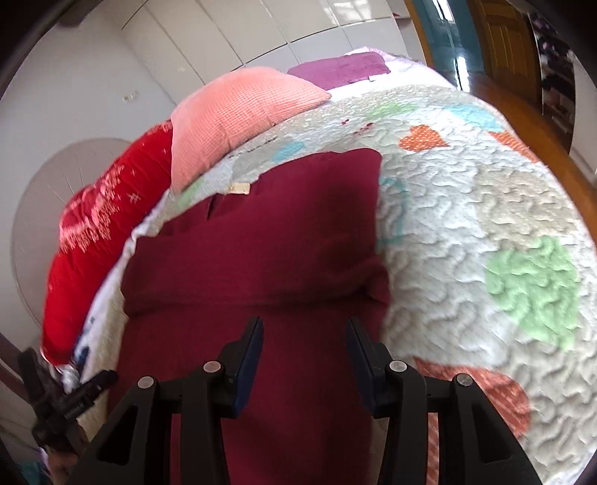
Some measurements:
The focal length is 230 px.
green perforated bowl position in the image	Not in the image
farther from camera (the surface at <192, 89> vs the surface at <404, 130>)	surface at <192, 89>
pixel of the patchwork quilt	<485, 224>
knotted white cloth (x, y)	Knotted white cloth not found
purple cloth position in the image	<340, 69>
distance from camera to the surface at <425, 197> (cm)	17.6
